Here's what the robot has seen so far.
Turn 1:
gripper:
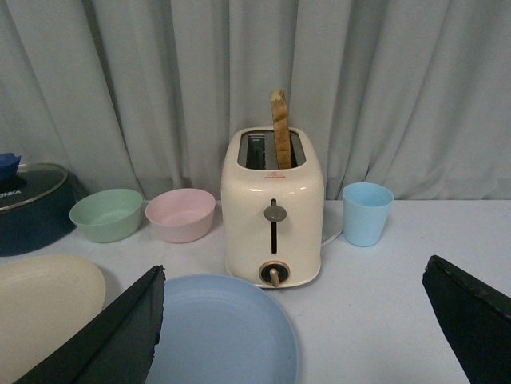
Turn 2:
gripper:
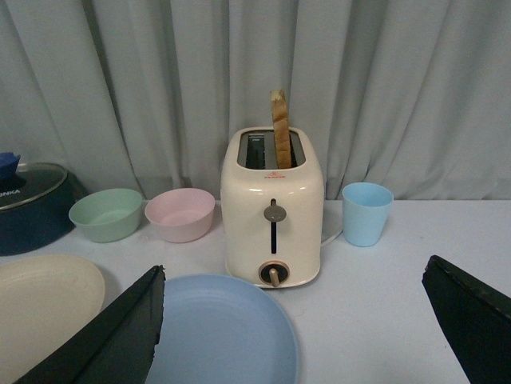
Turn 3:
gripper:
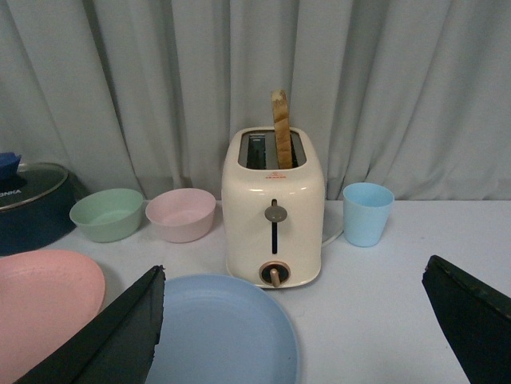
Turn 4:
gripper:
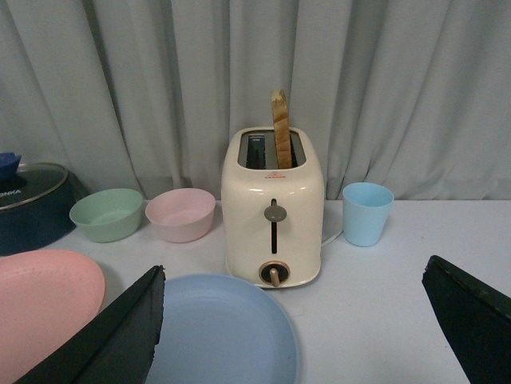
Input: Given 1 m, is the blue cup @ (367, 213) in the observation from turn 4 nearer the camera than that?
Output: yes
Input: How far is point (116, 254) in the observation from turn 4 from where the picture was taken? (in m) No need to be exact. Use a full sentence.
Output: From where the picture was taken, point (116, 254) in the observation from turn 4 is about 0.51 m away.
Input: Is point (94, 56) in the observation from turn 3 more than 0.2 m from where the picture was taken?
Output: yes
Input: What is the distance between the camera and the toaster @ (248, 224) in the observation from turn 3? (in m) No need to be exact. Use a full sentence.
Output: The camera is separated from the toaster @ (248, 224) in the observation from turn 3 by 0.38 m.
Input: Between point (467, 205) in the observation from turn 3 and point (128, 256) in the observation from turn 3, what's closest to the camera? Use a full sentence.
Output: Of point (467, 205) in the observation from turn 3 and point (128, 256) in the observation from turn 3, the camera is closer to point (128, 256) in the observation from turn 3.
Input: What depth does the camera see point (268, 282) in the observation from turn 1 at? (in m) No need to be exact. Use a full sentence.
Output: The estimated depth of point (268, 282) in the observation from turn 1 from the camera is 0.41 m.
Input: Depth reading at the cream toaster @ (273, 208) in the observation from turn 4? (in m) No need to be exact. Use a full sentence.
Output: The cream toaster @ (273, 208) in the observation from turn 4 sits 0.35 m from the camera.
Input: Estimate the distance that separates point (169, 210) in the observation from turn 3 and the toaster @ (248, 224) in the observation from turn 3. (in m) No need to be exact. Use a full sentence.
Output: Between point (169, 210) in the observation from turn 3 and the toaster @ (248, 224) in the observation from turn 3, the distance is 0.26 m.
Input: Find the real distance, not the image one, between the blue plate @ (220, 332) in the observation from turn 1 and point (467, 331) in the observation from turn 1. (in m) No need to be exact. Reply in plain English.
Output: Straight-line distance, the blue plate @ (220, 332) in the observation from turn 1 to point (467, 331) in the observation from turn 1: 0.33 m.
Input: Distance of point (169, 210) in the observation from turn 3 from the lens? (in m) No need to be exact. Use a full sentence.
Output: The photo places point (169, 210) in the observation from turn 3 at a depth of 0.59 m.
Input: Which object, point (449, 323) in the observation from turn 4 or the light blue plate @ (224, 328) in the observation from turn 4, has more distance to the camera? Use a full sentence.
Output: Of point (449, 323) in the observation from turn 4 and the light blue plate @ (224, 328) in the observation from turn 4, the one with the larger depth is the light blue plate @ (224, 328) in the observation from turn 4.
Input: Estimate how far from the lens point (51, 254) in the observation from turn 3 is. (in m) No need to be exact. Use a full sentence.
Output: Point (51, 254) in the observation from turn 3 sits 0.46 m from the camera.
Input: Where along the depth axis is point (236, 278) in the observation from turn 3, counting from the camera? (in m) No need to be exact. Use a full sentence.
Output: The distance from the camera to point (236, 278) in the observation from turn 3 is 0.42 m.
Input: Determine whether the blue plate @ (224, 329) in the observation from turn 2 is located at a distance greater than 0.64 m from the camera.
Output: no
